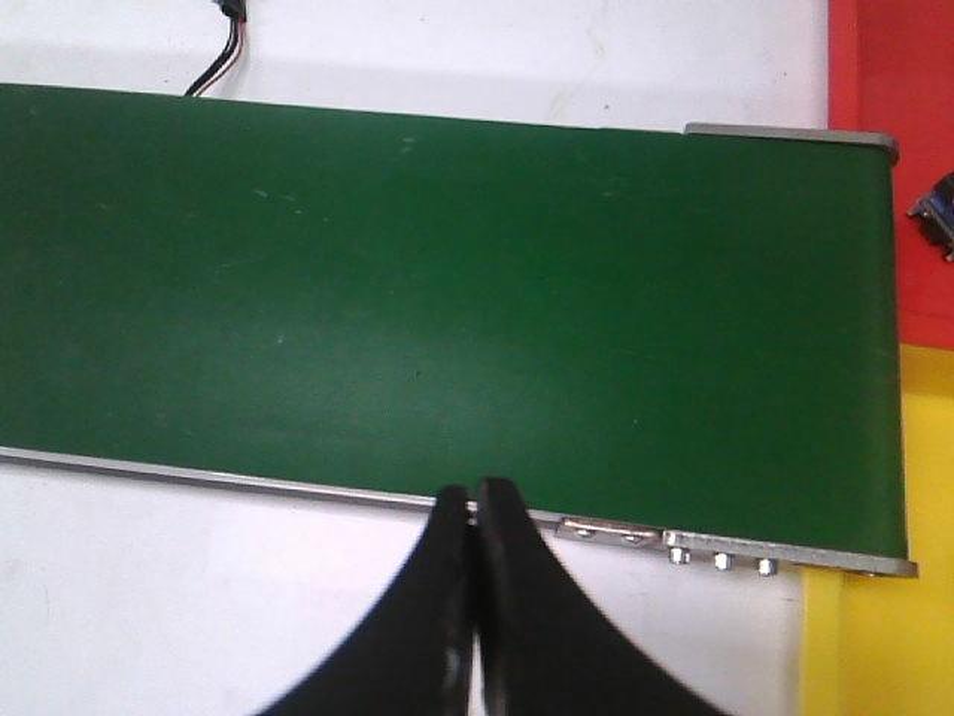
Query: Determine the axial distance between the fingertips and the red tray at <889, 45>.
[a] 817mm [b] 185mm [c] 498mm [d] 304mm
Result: d
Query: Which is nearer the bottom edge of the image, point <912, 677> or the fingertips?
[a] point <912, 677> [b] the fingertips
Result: a
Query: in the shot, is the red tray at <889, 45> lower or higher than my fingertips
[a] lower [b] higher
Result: b
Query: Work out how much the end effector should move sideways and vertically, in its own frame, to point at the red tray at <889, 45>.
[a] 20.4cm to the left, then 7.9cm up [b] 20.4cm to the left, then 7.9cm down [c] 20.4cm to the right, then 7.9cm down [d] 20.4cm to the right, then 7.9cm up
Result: d
